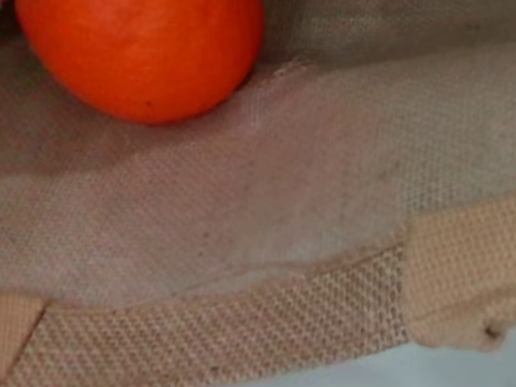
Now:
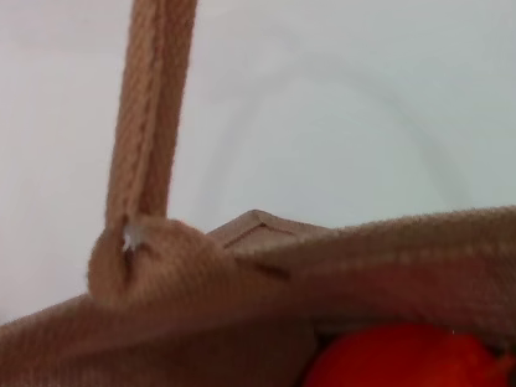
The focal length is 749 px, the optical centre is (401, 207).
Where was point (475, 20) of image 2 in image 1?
out of view
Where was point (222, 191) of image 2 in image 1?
out of view
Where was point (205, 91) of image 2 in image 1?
out of view
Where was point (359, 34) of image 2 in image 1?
out of view
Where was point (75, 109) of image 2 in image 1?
out of view
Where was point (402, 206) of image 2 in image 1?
out of view
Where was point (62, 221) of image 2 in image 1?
out of view
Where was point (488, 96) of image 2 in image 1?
out of view
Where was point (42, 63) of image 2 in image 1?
out of view
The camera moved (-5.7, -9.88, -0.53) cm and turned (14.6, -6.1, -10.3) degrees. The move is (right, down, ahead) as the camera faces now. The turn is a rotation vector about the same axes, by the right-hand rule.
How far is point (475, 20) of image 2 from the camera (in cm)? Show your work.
Match in image 1: out of view, so can't triangulate
Estimated depth ≈ 54.4 cm
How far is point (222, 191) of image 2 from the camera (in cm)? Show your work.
Match in image 1: out of view, so can't triangulate
Estimated depth ≈ 43.9 cm
